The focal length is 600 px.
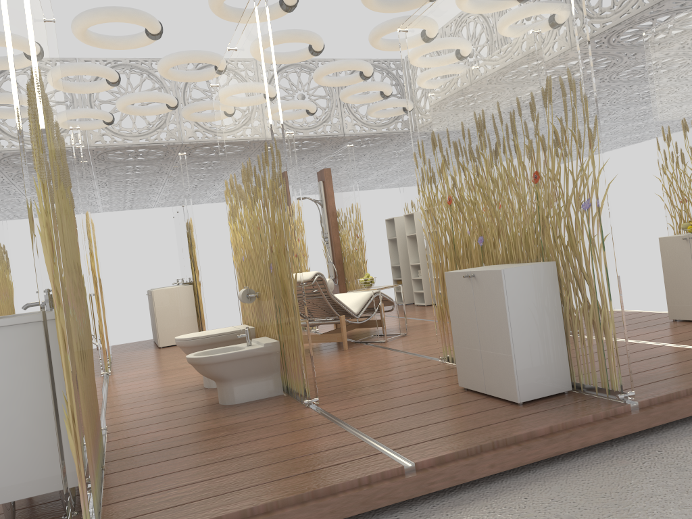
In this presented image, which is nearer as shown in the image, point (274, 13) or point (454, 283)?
point (454, 283)

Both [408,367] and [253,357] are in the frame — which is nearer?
[253,357]

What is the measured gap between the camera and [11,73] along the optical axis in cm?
204

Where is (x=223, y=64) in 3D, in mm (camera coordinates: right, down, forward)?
(-981, -1559, 4791)

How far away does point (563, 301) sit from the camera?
3271 mm

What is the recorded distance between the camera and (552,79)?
3.15m

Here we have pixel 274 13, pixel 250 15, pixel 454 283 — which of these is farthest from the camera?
pixel 274 13

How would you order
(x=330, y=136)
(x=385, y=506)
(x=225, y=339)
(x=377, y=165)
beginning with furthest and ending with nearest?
(x=377, y=165) > (x=330, y=136) > (x=225, y=339) > (x=385, y=506)

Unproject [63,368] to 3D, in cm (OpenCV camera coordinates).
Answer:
(-99, 38, 211)

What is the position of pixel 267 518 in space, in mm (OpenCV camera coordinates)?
(-291, 966, 2234)

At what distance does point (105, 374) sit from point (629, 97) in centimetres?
835

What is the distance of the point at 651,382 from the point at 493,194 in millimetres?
1397

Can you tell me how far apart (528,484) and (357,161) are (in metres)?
9.93

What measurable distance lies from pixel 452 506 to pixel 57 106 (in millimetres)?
2586

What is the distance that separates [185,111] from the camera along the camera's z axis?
7.71 m

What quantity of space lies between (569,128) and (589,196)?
1.21 feet

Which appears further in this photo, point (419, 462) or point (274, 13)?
point (274, 13)

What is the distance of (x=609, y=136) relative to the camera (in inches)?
508

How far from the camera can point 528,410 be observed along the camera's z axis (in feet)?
10.0

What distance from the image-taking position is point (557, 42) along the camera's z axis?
3.08m

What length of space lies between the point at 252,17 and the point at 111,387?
3495 millimetres

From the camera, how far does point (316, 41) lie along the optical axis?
5812 millimetres

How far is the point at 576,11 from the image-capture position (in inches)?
119
